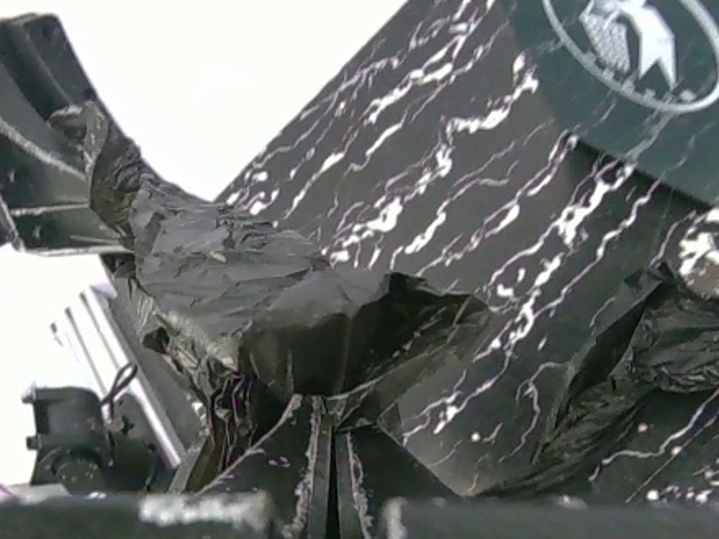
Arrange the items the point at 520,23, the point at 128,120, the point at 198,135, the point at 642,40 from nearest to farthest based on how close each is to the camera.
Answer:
the point at 642,40
the point at 520,23
the point at 128,120
the point at 198,135

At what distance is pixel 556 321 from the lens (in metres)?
0.538

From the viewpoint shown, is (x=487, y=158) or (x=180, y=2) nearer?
(x=487, y=158)

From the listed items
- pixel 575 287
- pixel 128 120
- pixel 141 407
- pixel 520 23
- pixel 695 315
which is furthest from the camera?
pixel 128 120

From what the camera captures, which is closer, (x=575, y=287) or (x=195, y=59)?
(x=575, y=287)

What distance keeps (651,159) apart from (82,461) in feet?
1.789

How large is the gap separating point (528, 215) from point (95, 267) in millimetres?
574

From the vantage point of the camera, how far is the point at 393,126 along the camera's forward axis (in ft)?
2.421

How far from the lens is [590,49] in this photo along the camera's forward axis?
44.9 centimetres

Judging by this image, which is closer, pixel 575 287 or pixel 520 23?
pixel 520 23

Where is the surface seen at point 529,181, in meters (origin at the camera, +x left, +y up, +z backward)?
(-0.161, 0.083, -0.618)

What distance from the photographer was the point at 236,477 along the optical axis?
8.4cm

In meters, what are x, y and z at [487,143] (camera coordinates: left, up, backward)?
(-0.129, 0.128, -0.664)

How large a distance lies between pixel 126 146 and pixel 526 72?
0.497m

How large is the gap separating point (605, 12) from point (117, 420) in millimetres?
629

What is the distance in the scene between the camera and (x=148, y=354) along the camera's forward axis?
0.750 metres

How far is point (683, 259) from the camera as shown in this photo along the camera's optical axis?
0.513 metres

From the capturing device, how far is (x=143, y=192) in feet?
0.967

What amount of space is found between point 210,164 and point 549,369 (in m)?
0.531

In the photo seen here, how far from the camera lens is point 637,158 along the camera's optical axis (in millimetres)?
537

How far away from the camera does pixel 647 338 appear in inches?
18.35

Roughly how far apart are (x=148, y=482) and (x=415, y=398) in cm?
29.6

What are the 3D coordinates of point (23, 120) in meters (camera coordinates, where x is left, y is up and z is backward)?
(0.147, 0.065, -0.279)
